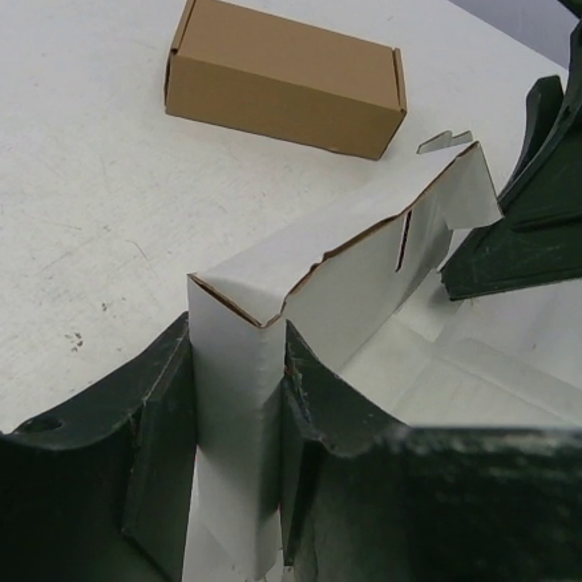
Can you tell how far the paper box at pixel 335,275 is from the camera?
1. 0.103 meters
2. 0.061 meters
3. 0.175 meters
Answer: 3
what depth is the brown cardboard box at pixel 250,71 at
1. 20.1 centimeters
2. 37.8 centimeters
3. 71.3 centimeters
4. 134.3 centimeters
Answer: 2
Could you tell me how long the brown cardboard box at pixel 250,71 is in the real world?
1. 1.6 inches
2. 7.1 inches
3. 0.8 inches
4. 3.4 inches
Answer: 2
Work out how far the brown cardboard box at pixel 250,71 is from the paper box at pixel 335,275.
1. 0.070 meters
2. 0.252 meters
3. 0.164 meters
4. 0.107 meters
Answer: 2
